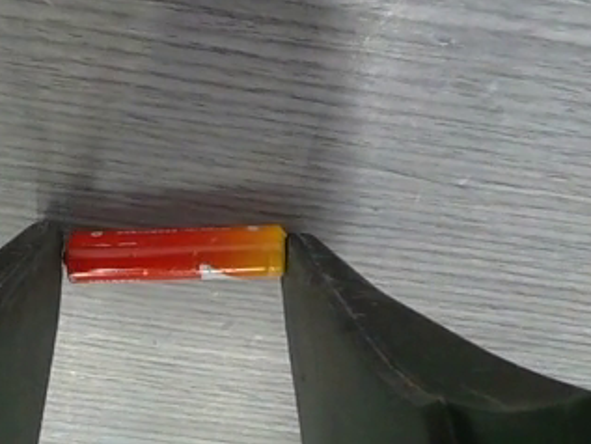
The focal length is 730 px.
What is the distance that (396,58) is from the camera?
0.131 m

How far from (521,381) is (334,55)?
6.9 centimetres

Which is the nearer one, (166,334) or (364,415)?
(364,415)

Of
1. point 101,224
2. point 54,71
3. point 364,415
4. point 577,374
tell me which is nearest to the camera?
point 364,415

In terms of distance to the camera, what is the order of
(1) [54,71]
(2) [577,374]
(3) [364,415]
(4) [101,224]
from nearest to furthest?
(3) [364,415] < (1) [54,71] < (4) [101,224] < (2) [577,374]

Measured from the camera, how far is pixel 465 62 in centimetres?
13.3

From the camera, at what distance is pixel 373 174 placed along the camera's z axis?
14.5 centimetres

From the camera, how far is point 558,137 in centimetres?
14.4

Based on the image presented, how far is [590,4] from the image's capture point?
0.425 ft

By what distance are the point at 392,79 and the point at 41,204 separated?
7.1 centimetres

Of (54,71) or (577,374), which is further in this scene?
(577,374)

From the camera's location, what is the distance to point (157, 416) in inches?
7.05

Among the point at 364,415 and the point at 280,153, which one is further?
the point at 280,153

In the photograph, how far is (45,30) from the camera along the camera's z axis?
0.393 ft

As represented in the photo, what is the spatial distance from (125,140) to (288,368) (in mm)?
69

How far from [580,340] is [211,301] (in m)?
0.083

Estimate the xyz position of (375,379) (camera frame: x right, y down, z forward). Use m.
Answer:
(0.008, 0.016, 0.080)

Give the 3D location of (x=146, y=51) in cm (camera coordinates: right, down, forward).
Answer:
(-2.6, -3.0, 12.4)

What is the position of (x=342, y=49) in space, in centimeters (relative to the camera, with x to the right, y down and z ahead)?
(0.8, -3.0, 12.9)

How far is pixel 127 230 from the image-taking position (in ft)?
0.479

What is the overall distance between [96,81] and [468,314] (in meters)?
0.095

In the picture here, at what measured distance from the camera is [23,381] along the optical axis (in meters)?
0.108
